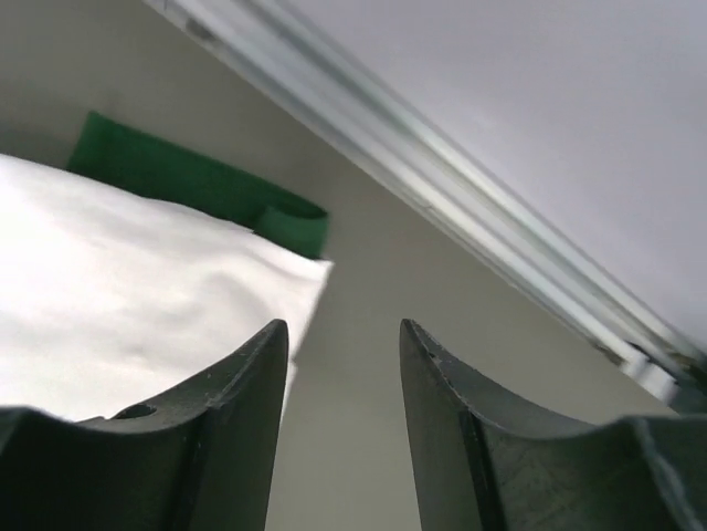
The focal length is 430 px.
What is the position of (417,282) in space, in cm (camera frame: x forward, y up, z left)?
(27.2, -0.8, -4.0)

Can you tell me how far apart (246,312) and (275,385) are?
0.455ft

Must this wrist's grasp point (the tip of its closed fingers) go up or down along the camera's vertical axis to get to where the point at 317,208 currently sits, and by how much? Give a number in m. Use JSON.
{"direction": "up", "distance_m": 0.056}

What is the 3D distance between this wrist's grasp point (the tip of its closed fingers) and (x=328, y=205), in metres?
0.127

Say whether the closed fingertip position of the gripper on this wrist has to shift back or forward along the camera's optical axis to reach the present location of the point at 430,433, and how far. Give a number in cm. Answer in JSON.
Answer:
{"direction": "back", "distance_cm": 5.3}

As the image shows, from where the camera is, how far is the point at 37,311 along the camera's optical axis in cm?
23.6

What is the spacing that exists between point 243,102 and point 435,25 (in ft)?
0.375

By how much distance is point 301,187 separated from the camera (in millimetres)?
258

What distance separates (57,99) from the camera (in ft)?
0.763

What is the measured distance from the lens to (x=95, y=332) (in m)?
0.242

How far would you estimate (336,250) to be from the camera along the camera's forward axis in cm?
26.3

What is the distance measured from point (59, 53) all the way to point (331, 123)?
15.2 centimetres

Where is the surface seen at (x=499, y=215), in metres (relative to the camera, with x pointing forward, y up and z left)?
(0.272, 0.034, -0.092)

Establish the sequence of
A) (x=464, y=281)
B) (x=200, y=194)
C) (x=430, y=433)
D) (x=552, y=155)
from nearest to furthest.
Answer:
(x=430, y=433), (x=552, y=155), (x=200, y=194), (x=464, y=281)

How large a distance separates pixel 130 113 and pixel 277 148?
83 millimetres

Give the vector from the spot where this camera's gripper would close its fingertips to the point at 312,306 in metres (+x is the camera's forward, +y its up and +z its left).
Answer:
(0.113, -0.003, 0.021)

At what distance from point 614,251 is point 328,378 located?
197 mm

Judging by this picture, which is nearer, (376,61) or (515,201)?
(376,61)

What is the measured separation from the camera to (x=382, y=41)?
8.92 inches

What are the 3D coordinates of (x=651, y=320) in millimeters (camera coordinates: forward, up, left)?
(300, -36, -209)

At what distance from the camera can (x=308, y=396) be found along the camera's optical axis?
0.266 metres

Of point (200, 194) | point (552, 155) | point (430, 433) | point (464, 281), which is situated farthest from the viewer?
point (464, 281)

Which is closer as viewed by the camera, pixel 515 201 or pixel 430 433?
pixel 430 433

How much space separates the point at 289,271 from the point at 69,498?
0.724 feet

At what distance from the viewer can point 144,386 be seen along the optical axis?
9.81 inches

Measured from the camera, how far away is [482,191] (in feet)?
0.879

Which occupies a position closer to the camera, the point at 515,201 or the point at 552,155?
the point at 552,155
